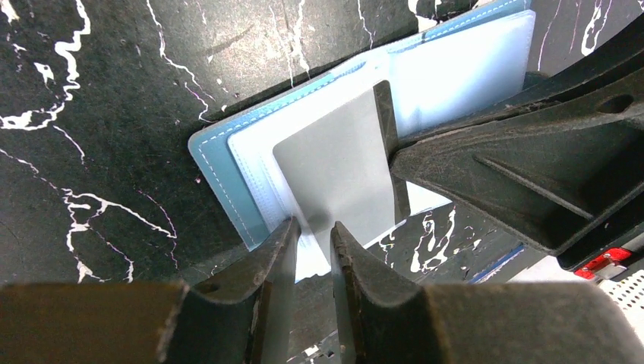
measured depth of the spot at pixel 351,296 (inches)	2.8
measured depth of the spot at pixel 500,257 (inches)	13.1
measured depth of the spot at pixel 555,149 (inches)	4.9
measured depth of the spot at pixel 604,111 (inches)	4.2
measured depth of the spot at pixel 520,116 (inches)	5.0
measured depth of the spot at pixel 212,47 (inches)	4.0
